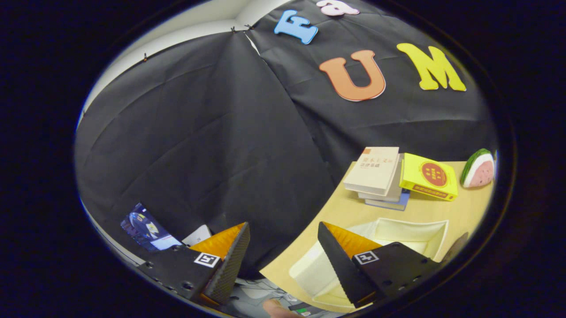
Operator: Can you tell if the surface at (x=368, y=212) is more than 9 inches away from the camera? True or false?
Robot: True.
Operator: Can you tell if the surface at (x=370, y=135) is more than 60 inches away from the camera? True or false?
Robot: False.
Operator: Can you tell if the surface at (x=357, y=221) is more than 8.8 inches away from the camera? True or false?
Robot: True.
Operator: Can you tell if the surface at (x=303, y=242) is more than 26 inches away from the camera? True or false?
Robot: False.
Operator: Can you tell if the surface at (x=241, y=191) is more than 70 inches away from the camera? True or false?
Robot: False.
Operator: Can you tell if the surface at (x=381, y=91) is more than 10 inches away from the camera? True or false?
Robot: True.
